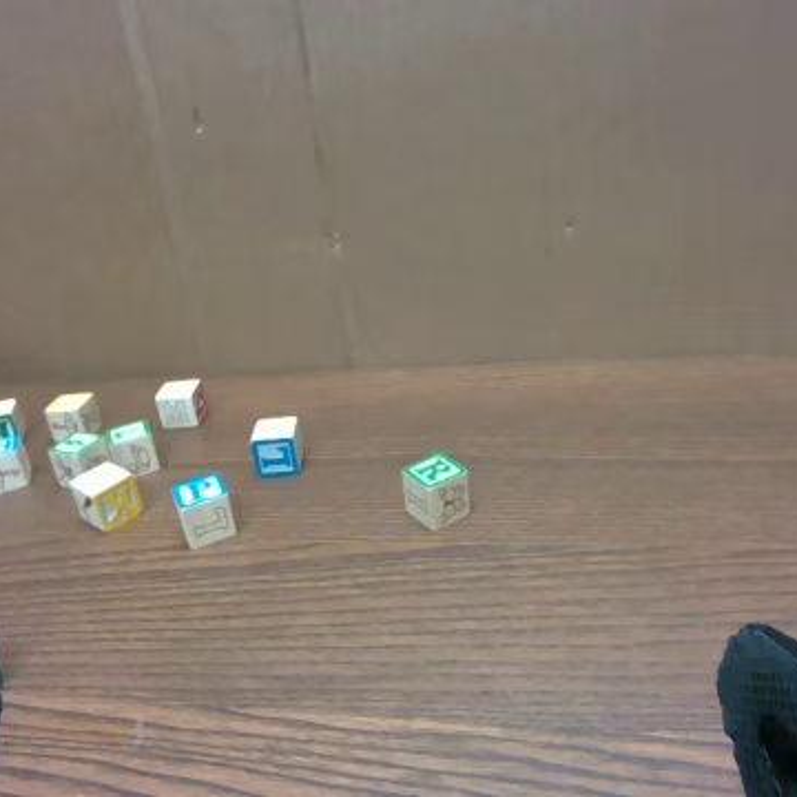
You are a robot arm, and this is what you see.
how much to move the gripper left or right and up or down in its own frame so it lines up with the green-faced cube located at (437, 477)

3.2 centimetres to the right / 14.6 centimetres down.

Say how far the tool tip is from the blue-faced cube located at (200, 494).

35.7 centimetres.

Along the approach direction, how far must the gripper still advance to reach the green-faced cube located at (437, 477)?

29.1 centimetres.

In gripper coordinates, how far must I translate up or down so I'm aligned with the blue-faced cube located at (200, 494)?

16.3 centimetres down.

